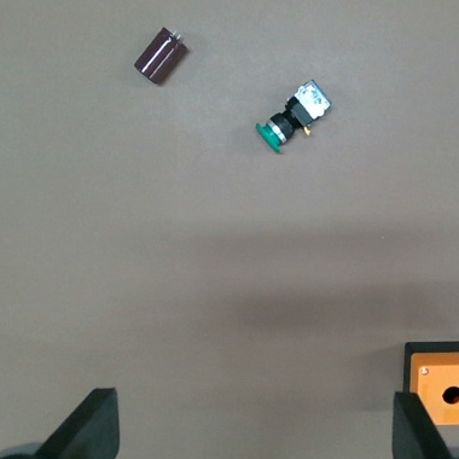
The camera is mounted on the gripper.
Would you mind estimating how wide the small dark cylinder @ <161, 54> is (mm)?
31
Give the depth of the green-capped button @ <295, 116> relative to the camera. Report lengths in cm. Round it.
49
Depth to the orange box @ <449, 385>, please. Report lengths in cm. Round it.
50
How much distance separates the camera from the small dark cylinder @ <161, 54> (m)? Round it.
0.48
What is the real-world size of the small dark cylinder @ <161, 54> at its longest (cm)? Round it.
5
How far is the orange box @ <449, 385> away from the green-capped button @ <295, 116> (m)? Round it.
0.33
